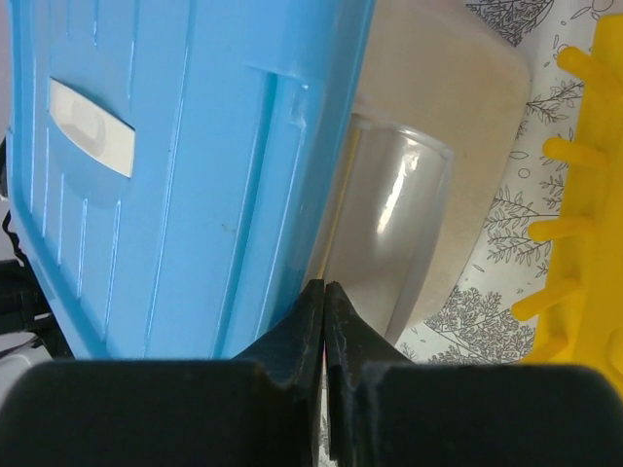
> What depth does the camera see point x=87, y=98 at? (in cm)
That's 20.5 cm.
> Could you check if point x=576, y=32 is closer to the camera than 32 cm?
Yes.
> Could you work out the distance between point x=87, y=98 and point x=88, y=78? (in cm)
Roughly 1.2 cm in a straight line.
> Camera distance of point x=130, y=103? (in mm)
It's about 174 mm away.
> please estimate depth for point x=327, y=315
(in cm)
Somewhere near 10.8 cm.
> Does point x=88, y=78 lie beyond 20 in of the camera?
No.
